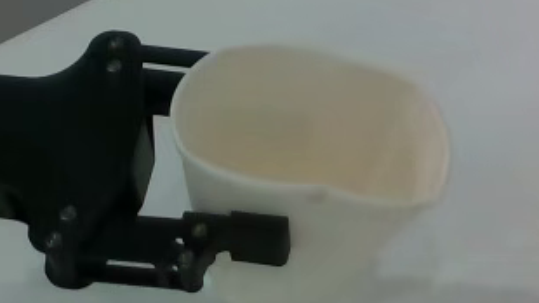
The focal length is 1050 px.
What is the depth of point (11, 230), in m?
0.53
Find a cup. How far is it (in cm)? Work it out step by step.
Pixel: (317, 138)
Edge pixels: (289, 48), (347, 281)
Span in the image = √((347 - 289)² + (281 - 48)²) = 240 px
True span ≈ 7.7 cm
Depth = focal length · true span / span in the image = 1050 · 7.7 / 240 = 33.7 cm
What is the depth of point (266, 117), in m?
0.34
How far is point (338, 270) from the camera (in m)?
0.33
